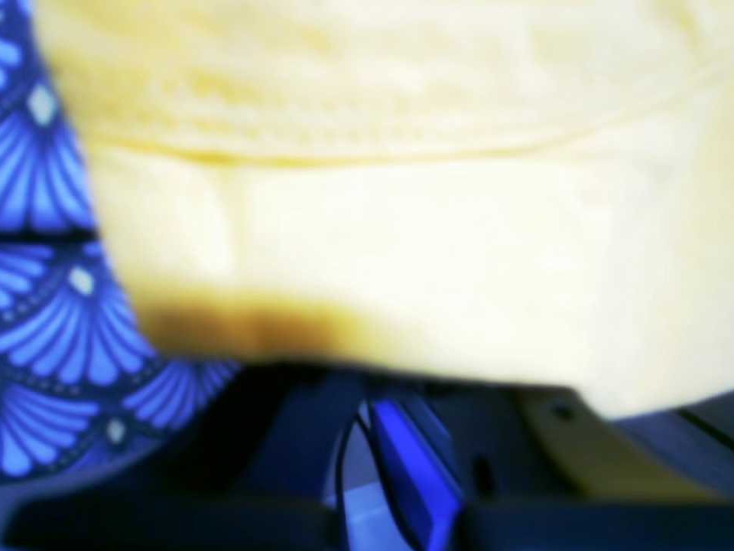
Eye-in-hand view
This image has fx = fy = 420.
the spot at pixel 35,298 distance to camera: 8 cm
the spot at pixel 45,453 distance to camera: 9 cm
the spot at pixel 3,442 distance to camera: 8 cm
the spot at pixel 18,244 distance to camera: 7 cm
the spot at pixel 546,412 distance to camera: 6 cm
